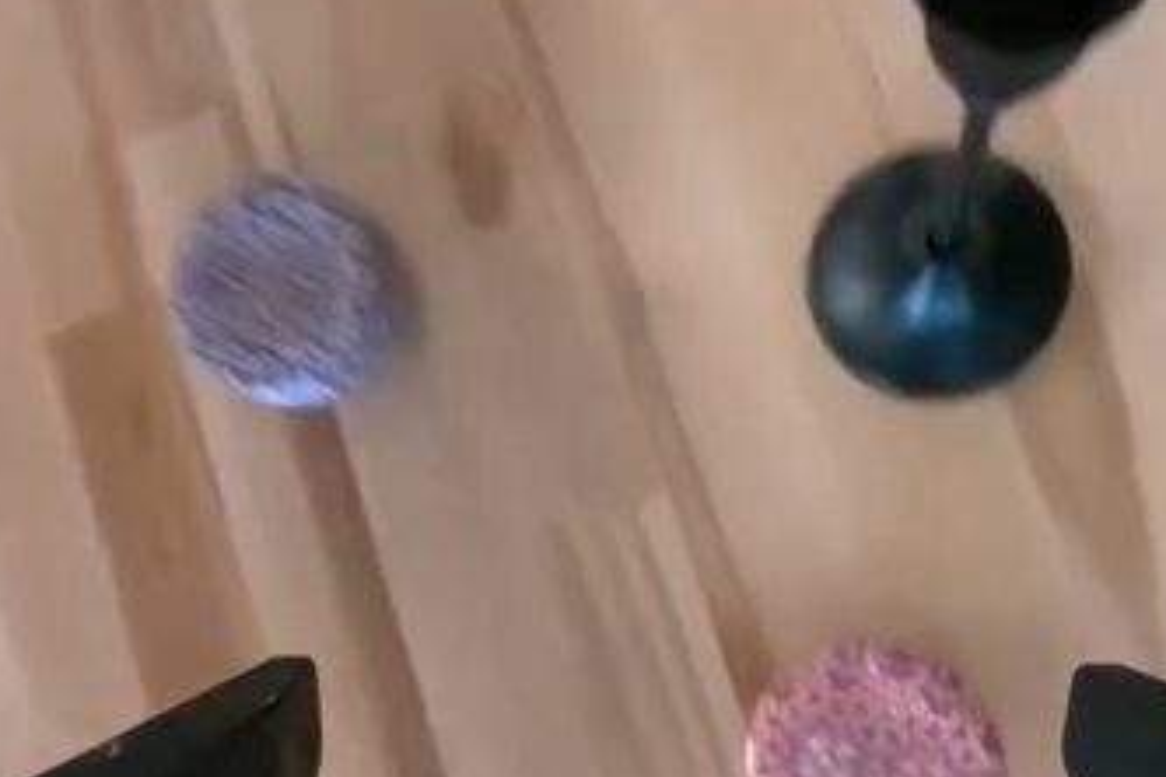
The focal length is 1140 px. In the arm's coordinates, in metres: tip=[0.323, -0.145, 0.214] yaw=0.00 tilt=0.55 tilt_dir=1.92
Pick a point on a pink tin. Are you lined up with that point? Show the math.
Pink tin: pixel (873, 768)
Spot straight below the gripper: (786, 730)
Offset right in the picture ≈ 0.020 m
Offset up in the picture ≈ -0.009 m
Picture right, in the arm's axes = (cos(yaw), sin(yaw)) = (cos(0.00), sin(0.00)) = (1.000, 0.000)
Picture up, in the arm's axes = (-sin(yaw), cos(yaw)) = (0.000, 1.000)
Move = offset right · picture right + offset up · picture up = 0.020 · (1.000, 0.000) + (-0.009) · (0.000, 1.000) = (0.020, -0.009) m
Target = tip + move = (0.323, -0.145) + (0.020, -0.009) = (0.343, -0.154) m
Length of the move = √(0.020² + (-0.009)²) = 0.022 m
Lined up (within 0.02 m)? 0.022 ≥ 0.02, so no
